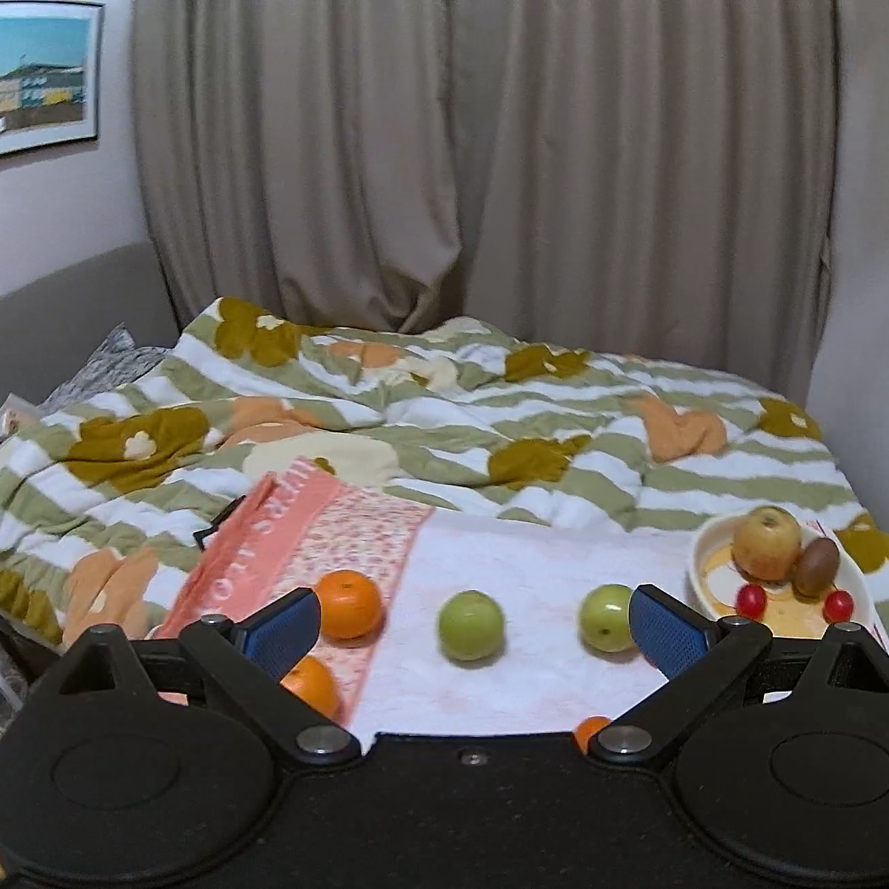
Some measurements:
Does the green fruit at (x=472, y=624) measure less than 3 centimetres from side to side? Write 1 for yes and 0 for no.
0
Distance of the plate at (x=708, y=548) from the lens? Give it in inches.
18.2 inches
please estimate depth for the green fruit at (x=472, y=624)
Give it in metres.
0.365 metres
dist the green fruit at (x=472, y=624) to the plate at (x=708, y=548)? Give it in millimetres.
254 millimetres
